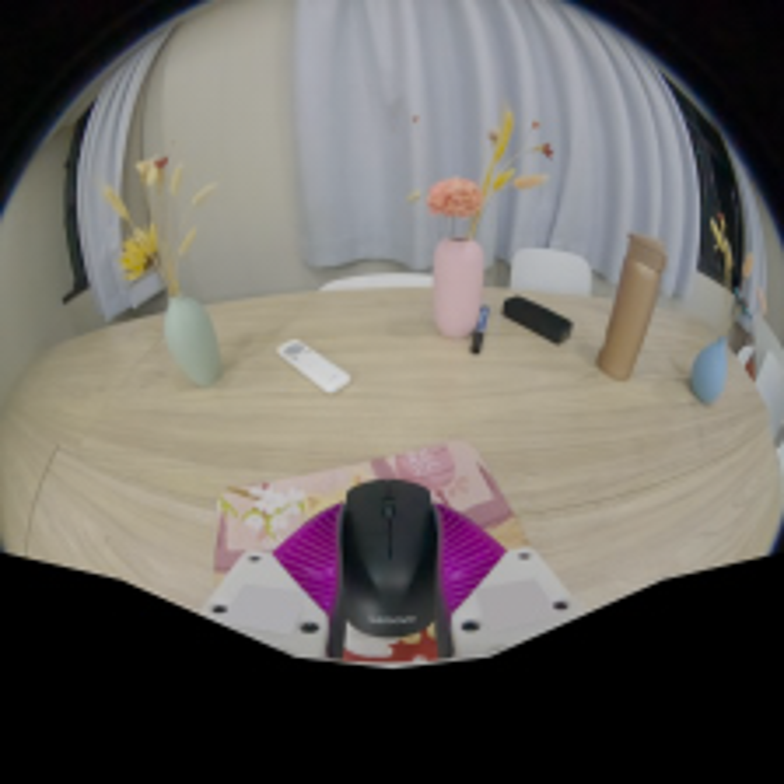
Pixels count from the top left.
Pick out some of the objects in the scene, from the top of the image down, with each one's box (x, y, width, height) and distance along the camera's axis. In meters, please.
orange flower: [427, 178, 56, 39], 0.284 m
brown bottle: [598, 234, 70, 148], 0.324 m
pink vase: [434, 238, 49, 102], 0.364 m
white chair: [511, 248, 81, 46], 0.879 m
white chair: [318, 273, 116, 17], 0.654 m
green vase: [164, 294, 56, 91], 0.328 m
black case: [504, 298, 66, 45], 0.466 m
white remote control: [276, 340, 74, 52], 0.409 m
pink floral mouse pad: [214, 441, 314, 221], 0.235 m

